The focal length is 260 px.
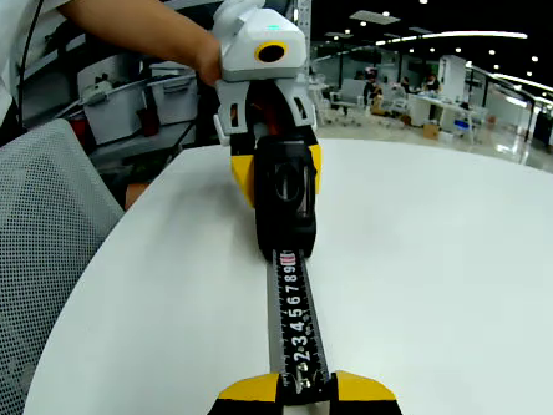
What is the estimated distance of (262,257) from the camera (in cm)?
22.4

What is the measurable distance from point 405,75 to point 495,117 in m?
2.194

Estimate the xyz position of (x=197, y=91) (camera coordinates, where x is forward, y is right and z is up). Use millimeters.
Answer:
(1129, -382, 553)

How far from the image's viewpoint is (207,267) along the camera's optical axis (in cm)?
21.4

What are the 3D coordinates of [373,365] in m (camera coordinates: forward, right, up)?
(0.125, 0.054, -0.091)

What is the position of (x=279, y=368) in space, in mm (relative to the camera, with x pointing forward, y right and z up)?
(129, 0, -90)

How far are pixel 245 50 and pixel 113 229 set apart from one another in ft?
0.796

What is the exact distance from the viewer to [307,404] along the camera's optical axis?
4.21 inches

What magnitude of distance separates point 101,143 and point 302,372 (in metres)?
1.488

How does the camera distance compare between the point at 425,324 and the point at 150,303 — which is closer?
the point at 425,324

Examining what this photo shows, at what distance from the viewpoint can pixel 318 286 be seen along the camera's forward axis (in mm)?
189

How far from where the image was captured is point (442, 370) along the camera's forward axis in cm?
11.1

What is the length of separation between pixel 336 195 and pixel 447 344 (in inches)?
8.90

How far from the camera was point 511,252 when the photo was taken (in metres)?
0.199

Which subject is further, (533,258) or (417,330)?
(533,258)

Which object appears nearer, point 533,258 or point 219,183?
point 533,258

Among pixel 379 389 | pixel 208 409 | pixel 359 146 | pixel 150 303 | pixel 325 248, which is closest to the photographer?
pixel 379 389

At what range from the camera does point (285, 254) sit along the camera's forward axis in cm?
19.9

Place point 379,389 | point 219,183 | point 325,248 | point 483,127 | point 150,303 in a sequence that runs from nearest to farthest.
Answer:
point 379,389 → point 150,303 → point 325,248 → point 219,183 → point 483,127

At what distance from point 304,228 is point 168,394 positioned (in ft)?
0.497

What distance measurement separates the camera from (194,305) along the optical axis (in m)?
0.175

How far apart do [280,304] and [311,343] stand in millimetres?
39

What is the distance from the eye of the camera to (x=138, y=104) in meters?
1.123
